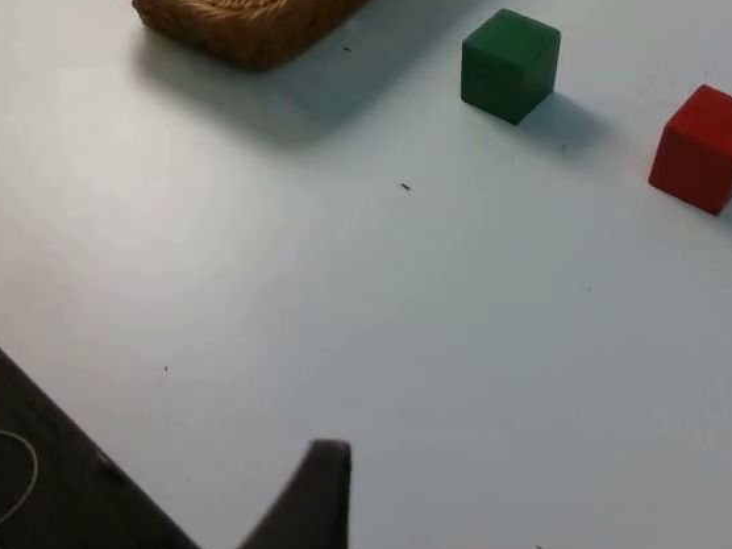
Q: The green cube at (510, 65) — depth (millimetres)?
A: ~537 millimetres.
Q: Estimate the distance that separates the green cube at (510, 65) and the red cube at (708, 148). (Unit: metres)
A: ~0.139 metres.
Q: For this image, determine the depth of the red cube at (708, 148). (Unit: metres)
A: ~0.479 metres.
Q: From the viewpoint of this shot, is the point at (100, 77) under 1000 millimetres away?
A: Yes.
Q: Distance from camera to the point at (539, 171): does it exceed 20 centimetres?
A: Yes.
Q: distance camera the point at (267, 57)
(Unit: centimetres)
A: ~60.8 centimetres.
